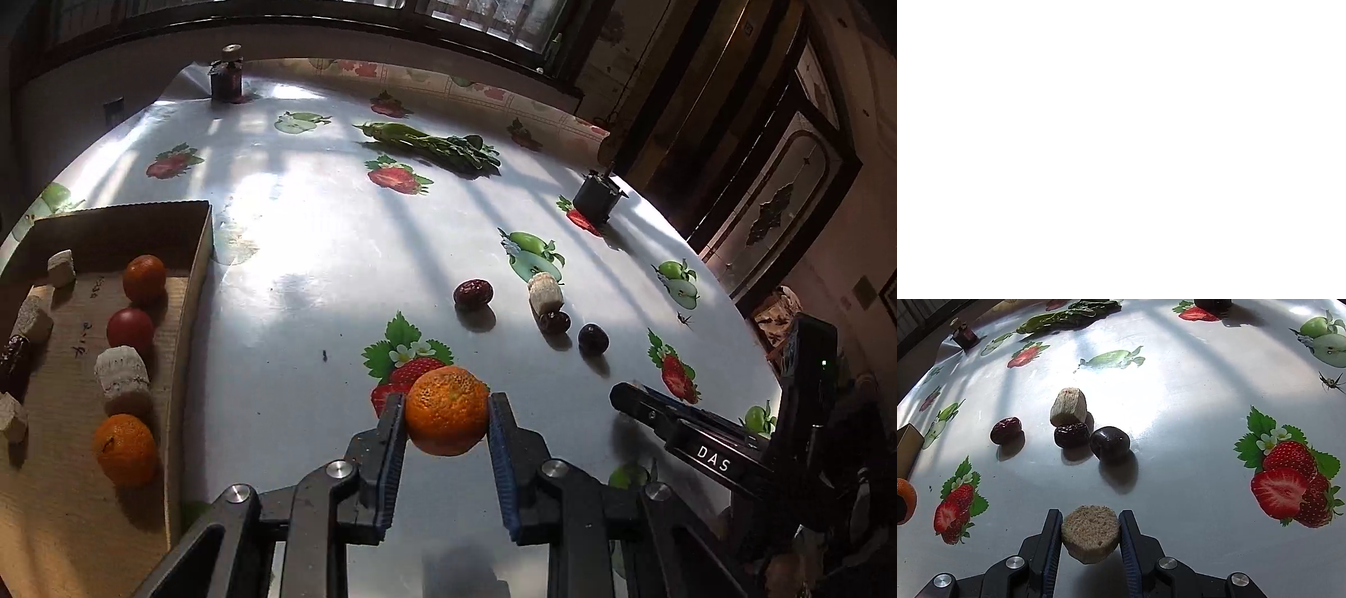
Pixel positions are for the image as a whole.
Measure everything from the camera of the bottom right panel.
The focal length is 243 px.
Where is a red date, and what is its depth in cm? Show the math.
Pixel: (1007, 429)
Endpoints: (1000, 420), (1011, 442)
Size in the image = √((1011 − 1000)² + (442 − 420)²) = 25 px
True size ≈ 2.3 cm
Depth = focal length × true size / size in the image = 243 × 2.3 / 25 = 22.4 cm
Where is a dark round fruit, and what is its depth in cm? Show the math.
Pixel: (1110, 443)
Endpoints: (1089, 445), (1130, 445)
Size in the image = 1130 − 1089 = 41 px
True size ≈ 2.7 cm
Depth = focal length × true size / size in the image = 243 × 2.7 / 41 = 16.0 cm
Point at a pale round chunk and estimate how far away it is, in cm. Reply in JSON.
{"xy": [1089, 532], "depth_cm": 10.4}
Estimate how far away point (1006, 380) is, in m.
0.314
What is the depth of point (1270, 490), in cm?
10.9
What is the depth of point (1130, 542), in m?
0.090
